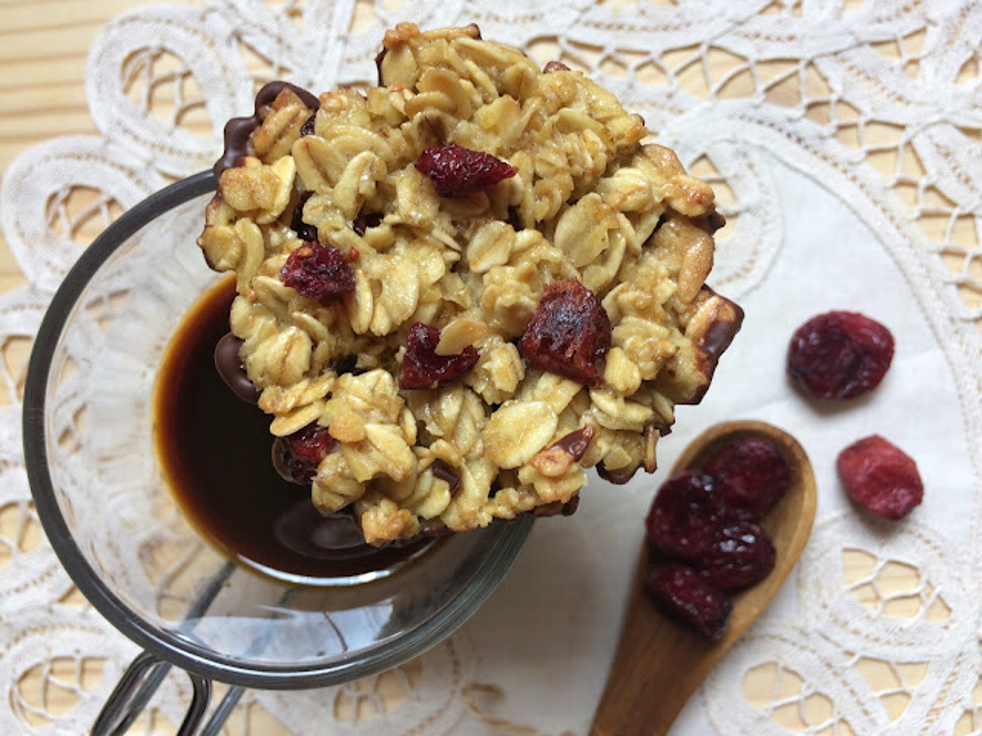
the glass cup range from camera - 212 millimetres
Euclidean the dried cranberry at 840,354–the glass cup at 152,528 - 114 millimetres
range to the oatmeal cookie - 177 millimetres
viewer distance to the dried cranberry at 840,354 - 233 millimetres
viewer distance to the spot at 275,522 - 208 millimetres
